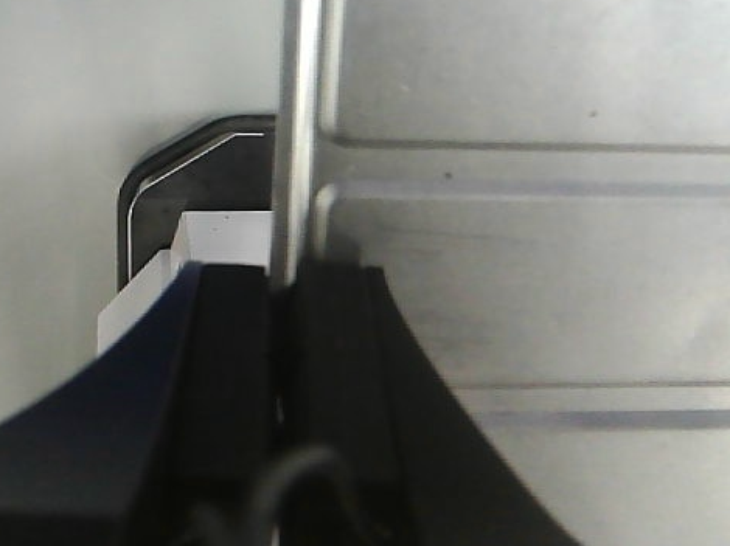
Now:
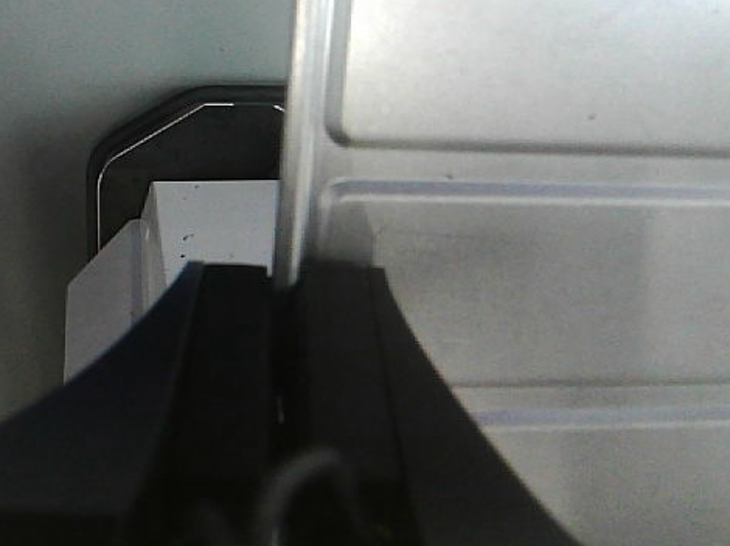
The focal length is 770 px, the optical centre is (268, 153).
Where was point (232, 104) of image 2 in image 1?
[262, 134]
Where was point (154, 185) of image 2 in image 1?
[185, 215]
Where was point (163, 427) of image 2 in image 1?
on the gripper
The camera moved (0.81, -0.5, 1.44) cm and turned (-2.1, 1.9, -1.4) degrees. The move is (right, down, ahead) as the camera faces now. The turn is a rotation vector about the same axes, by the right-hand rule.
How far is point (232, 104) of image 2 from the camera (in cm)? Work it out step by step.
Match in image 1: (262, 134)
Lens distortion: small
Without the rotation = (262, 134) rotated by (2.1, -1.9, 1.4) degrees = (237, 105)
Disparity in x = 237 - 232 = 5 px, too small to triangulate
Estimated depth ≈ 89.3 cm
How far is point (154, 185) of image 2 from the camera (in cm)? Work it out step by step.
Match in image 1: (185, 215)
Lens distortion: small
Without the rotation = (185, 215) rotated by (2.1, -1.9, 1.4) degrees = (158, 185)
Disparity in x = 158 - 154 = 4 px, too small to triangulate
Estimated depth ≈ 96.7 cm
